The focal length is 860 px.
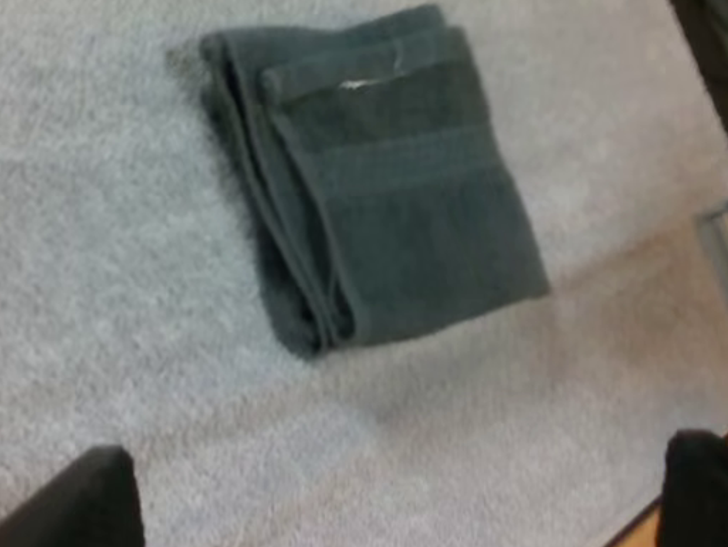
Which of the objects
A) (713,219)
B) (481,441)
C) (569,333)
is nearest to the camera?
(481,441)

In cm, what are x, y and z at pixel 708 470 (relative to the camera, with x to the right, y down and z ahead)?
(3.5, 2.0, 8.7)

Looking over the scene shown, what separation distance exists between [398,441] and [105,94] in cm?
18.4

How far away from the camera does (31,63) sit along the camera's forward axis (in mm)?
312

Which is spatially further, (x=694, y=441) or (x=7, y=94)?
(x=7, y=94)

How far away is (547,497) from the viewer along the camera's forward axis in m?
0.421

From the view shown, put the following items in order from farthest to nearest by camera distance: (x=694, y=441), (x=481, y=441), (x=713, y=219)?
1. (x=713, y=219)
2. (x=481, y=441)
3. (x=694, y=441)

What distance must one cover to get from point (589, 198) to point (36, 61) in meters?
0.317

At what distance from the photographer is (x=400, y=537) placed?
1.180 ft

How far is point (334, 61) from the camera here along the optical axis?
387mm

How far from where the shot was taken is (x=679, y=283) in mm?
548

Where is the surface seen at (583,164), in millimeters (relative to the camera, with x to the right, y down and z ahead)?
(130, -65, 512)

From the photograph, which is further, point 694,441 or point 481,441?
point 481,441

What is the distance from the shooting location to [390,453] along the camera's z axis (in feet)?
1.205

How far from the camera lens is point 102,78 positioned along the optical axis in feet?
1.078

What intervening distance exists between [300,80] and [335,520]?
18.3 centimetres

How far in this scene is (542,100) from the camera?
50.3cm

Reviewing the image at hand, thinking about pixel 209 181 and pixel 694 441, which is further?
pixel 209 181

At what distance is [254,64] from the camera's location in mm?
359

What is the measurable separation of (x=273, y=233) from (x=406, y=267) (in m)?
0.072

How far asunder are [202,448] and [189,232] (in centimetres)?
8.2

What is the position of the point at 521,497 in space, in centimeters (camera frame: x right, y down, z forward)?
(7.5, 10.6, 41.0)
